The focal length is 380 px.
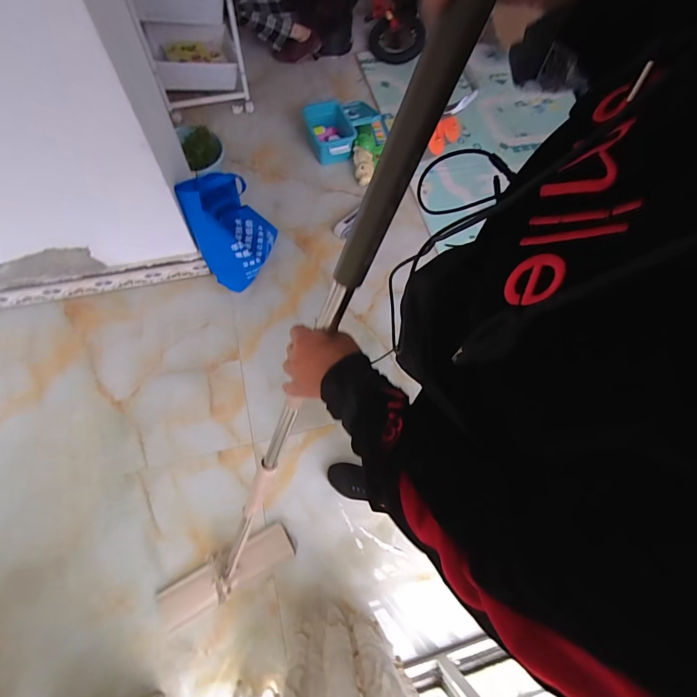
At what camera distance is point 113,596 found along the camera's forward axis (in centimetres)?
102.2

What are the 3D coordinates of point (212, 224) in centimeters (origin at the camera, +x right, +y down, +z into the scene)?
(-44.0, -40.2, 121.5)

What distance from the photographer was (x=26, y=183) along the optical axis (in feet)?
3.381

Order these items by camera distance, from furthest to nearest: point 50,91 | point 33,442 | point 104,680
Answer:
point 33,442
point 104,680
point 50,91

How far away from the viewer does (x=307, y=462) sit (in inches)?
45.11

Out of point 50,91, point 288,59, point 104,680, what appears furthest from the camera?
point 288,59

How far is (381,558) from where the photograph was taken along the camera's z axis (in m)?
1.072

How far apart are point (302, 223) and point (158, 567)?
1318mm

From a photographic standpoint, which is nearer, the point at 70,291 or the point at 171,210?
the point at 171,210

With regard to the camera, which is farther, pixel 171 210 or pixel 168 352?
pixel 168 352

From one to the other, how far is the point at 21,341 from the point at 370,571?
4.549ft

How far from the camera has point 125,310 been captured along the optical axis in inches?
54.95

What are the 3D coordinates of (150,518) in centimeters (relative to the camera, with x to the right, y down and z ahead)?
(-58.2, 50.0, 110.4)

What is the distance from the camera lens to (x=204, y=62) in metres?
1.796

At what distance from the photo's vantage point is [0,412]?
47.78 inches

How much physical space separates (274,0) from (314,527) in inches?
100.46

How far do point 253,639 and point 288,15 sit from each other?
276.9cm

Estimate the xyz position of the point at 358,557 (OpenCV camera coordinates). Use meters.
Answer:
(0.028, 0.603, 1.079)

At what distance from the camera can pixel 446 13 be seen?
0.239 meters

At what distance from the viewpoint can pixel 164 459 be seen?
3.760ft

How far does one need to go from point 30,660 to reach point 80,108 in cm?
138.8

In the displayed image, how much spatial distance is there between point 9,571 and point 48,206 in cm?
103.2

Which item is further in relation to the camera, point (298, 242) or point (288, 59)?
point (288, 59)
